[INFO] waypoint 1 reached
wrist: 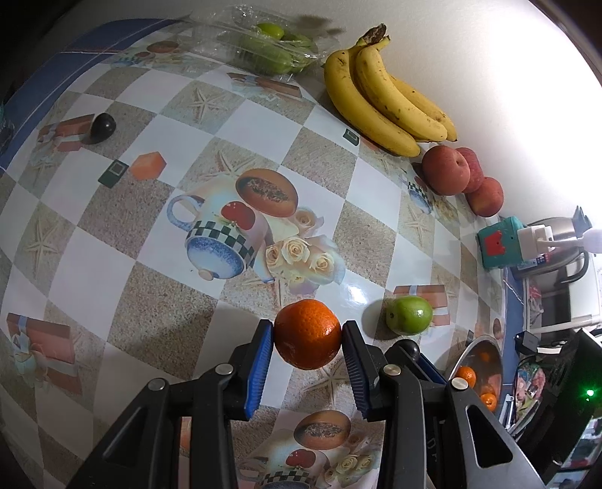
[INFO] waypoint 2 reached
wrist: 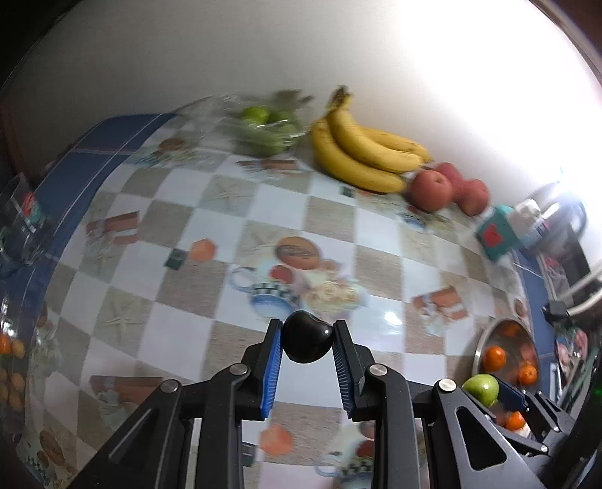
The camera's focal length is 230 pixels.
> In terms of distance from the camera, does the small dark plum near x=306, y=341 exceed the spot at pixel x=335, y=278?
No.
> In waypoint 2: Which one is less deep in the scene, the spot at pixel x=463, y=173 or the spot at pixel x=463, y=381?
Should be the spot at pixel x=463, y=381.
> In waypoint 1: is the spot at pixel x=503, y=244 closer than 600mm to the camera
Yes.
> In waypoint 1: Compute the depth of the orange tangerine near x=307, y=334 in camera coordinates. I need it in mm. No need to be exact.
I'd estimate 108mm.
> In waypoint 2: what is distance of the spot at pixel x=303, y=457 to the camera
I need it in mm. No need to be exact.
Close to 154mm.
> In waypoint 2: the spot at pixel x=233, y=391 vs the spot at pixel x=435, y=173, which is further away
I'd go with the spot at pixel x=435, y=173.
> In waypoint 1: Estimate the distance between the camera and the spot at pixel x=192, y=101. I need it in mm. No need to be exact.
Close to 165mm.
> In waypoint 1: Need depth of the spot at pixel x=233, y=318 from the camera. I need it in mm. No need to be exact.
Looks like 150mm.
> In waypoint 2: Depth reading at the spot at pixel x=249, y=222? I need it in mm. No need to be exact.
Estimated at 262mm.
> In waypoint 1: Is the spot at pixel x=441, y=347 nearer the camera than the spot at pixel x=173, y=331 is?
No.
